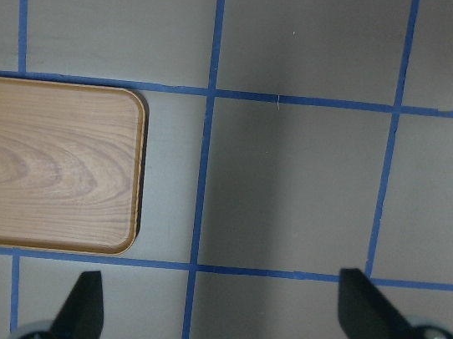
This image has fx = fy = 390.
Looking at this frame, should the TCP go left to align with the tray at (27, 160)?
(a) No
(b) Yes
(b) Yes
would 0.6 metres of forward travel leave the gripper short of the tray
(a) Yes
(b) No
(b) No
